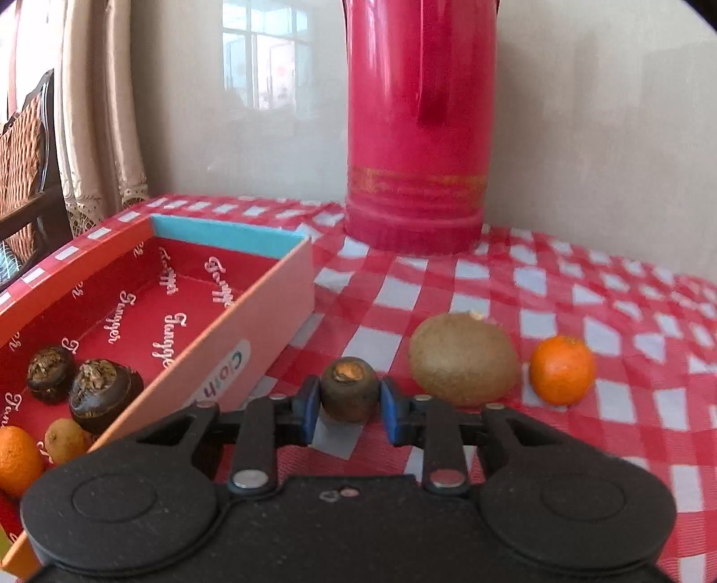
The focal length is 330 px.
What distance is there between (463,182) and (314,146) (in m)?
0.250

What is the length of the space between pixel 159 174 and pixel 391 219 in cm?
53.8

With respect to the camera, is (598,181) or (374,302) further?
(598,181)

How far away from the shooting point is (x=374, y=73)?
0.231 m

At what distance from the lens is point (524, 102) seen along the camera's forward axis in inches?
11.95

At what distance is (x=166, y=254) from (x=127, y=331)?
87 mm

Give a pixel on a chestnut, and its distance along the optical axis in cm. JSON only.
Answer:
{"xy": [351, 388], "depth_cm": 12.6}

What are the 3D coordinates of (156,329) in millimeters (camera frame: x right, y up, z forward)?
(-141, -19, 213)

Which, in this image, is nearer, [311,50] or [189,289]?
[189,289]

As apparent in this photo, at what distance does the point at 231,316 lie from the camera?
5.54 inches

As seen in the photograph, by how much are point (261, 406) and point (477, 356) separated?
0.350ft

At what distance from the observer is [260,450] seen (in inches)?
2.61

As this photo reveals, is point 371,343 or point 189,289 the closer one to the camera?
point 371,343

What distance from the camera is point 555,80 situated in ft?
0.891

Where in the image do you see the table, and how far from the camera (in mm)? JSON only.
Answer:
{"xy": [582, 292], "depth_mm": 246}

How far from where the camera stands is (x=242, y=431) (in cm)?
7.4

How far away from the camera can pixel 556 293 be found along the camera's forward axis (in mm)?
248

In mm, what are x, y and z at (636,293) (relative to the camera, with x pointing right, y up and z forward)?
(300, 11, 252)

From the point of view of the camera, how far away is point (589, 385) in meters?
0.146
